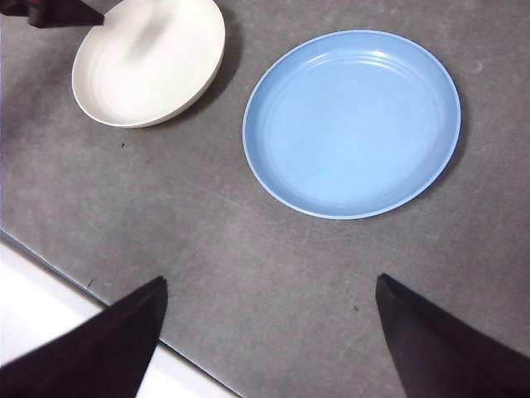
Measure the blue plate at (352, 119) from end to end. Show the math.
Physical size ≈ 19.8 cm
Endpoints: (243, 124), (459, 124)
Apparent size = 459 - 243 = 216 px
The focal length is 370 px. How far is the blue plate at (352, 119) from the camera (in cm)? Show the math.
Depth = focal length · physical size / apparent size = 370 · 19.8 / 216 = 33.9 cm
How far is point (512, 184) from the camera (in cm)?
31.9
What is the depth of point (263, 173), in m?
0.364
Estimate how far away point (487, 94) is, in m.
0.351
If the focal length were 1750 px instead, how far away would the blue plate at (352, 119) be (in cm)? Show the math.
Depth = focal length · physical size / apparent size = 1750 · 19.8 / 216 = 160.4 cm
